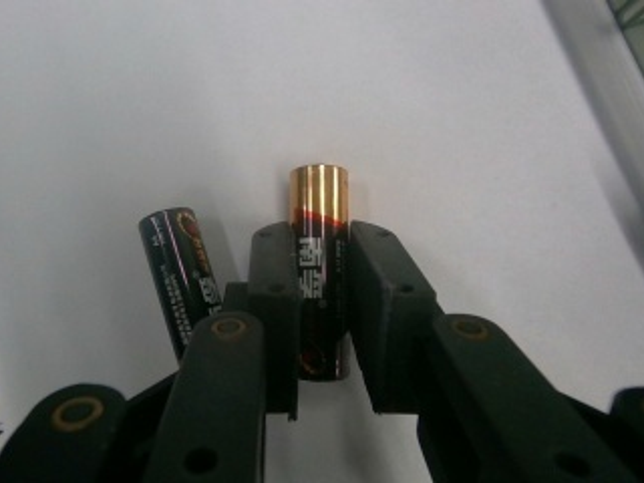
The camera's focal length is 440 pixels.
Q1. depth of the white desk at (103, 121) relative to the gold-tipped battery at (318, 250), how much more
[mm]
A1. 29 millimeters

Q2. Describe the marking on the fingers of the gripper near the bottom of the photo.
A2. The gripper's dark parts have small brassy ring shapes on them.

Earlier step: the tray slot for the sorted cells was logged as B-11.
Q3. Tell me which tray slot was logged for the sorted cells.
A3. The slot logged for the sorted cells was B-11.

Q4. Tell me how far into the scene the spot at (403, 286) sits, measured from the camera. [mm]
A4. 73 millimeters

Q5. The spot at (59, 139) is how far from the camera, in mm?
A5. 115 millimeters

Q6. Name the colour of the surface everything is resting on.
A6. The surface is white or very pale grey.

Q7. Has the spot at (331, 264) got more than 36 millimeters of space between it and the camera? (Y/N)
A7. Y

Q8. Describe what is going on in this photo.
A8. A dark robotic gripper has its two jaws on either side of a cylindrical battery on a pale, plain surface. A second, similar battery lies at a slight tilt to the left of the jaws.

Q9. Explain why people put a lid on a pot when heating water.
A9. A lid traps heat and steam, so the water boils faster and uses less energy.

